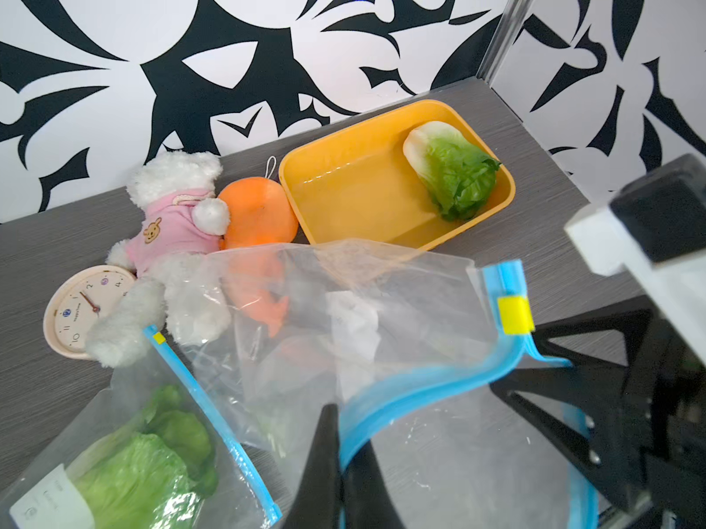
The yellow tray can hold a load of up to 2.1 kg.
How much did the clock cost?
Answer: Can't tell from the photo.
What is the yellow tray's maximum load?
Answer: 2.1 kg
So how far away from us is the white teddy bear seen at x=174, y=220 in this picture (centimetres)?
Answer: The depth of the white teddy bear seen at x=174, y=220 is 38.4cm.
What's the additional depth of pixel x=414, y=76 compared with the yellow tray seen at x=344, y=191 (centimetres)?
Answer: The difference in camera distance, pixel x=414, y=76 minus the yellow tray seen at x=344, y=191, is 9.3cm.
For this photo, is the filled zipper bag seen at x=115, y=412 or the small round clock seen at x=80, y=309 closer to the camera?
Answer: The filled zipper bag seen at x=115, y=412 and the small round clock seen at x=80, y=309 differ in depth, and the closer of them is the filled zipper bag.
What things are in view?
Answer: A white teddy bear in a pink top, an orange toy, a round clock, a yellow tray, leafy vegetables, clear zipper bags and a gripper.
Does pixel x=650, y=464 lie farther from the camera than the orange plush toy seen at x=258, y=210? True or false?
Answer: False
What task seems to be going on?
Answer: Bagging vegetables in zipper bags.
